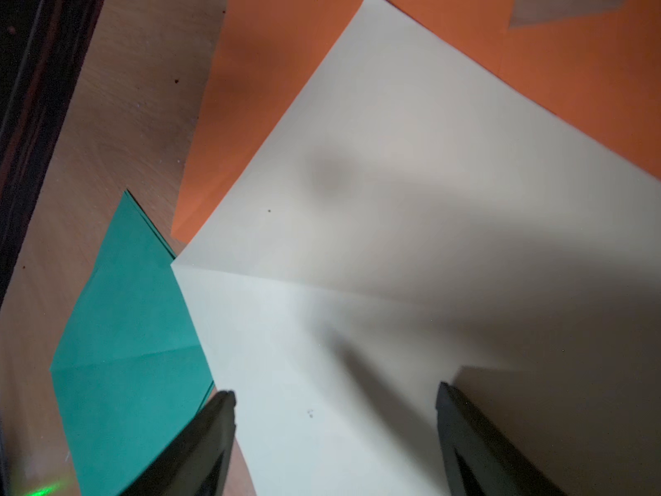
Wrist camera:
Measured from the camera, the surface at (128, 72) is 277 mm away.
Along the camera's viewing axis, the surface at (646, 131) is 80 mm out.
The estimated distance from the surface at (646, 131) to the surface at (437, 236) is 63 mm.
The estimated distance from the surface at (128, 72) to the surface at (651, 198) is 385 mm.
